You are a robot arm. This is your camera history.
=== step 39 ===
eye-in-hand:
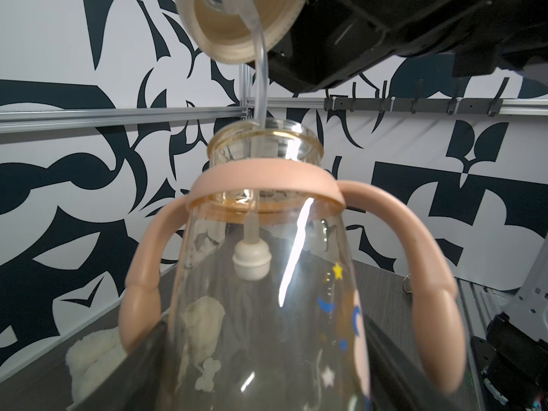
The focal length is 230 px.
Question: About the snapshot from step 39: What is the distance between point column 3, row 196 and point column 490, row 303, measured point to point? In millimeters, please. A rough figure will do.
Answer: Around 1079 millimeters.

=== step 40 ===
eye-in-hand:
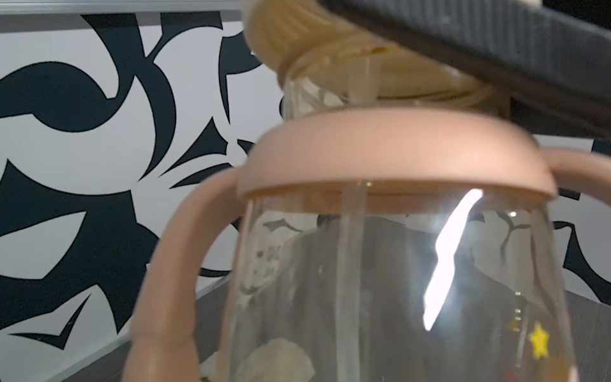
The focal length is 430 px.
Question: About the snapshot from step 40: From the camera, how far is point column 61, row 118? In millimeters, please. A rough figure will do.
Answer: Looks like 544 millimeters.

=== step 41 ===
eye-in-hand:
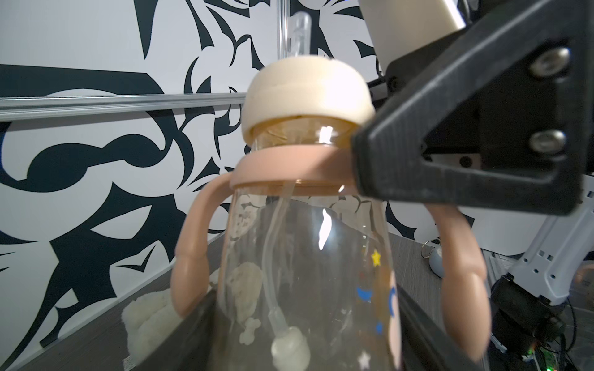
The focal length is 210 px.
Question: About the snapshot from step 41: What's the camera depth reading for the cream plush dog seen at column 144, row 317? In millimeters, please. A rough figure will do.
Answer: 325 millimeters from the camera.

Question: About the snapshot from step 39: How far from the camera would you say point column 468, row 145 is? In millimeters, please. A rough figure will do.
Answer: Looks like 605 millimeters.

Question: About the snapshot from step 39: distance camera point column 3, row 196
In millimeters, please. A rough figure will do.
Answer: I'd say 360 millimeters.

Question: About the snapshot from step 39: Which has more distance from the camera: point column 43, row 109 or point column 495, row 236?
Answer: I think point column 495, row 236.

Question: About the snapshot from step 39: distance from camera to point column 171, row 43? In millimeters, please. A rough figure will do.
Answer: Looks like 563 millimeters.

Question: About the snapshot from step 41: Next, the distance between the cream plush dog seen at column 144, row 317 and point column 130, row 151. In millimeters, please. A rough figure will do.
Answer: Close to 331 millimeters.

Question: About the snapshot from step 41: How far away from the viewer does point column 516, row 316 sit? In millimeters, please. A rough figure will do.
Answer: 352 millimeters or so.

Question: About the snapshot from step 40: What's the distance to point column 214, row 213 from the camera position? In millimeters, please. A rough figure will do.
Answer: 97 millimeters from the camera.

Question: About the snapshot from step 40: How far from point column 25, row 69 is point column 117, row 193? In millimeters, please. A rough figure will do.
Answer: Estimated: 168 millimeters.

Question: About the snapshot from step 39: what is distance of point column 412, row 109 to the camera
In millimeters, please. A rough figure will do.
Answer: It's roughly 603 millimeters from the lens.

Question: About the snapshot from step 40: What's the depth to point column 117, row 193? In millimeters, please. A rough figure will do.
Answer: 613 millimeters.

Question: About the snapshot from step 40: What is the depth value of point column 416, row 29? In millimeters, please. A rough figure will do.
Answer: Somewhere near 51 millimeters.

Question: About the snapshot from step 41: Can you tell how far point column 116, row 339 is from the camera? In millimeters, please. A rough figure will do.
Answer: Somewhere near 404 millimeters.

